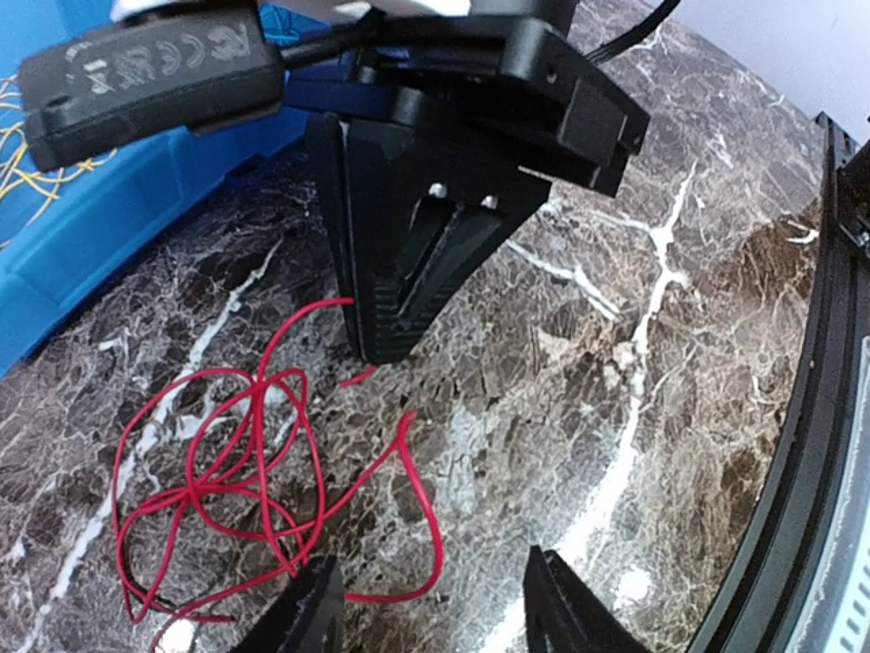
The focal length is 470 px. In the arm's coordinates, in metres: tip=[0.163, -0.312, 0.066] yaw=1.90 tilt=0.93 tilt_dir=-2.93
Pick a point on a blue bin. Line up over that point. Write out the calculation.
Blue bin: pixel (110, 211)
Where the gripper would land: (407, 572)
Offset right in the image ~ -0.112 m
Offset up in the image ~ 0.105 m
Image right, in the arm's axes = (cos(yaw), sin(yaw)) = (cos(1.90), sin(1.90)) = (-0.323, 0.946)
Image up, in the arm's axes = (-sin(yaw), cos(yaw)) = (-0.946, -0.323)
Move = offset right * image right + offset up * image up = -0.112 * (-0.323, 0.946) + 0.105 * (-0.946, -0.323) = (-0.063, -0.140) m
Target = tip + move = (0.163, -0.312) + (-0.063, -0.140) = (0.100, -0.452) m
Length of the move = sqrt((-0.063)**2 + (-0.140)**2) = 0.154 m
Lined up before moving (within 0.02 m)? 0.154 >= 0.02, so no
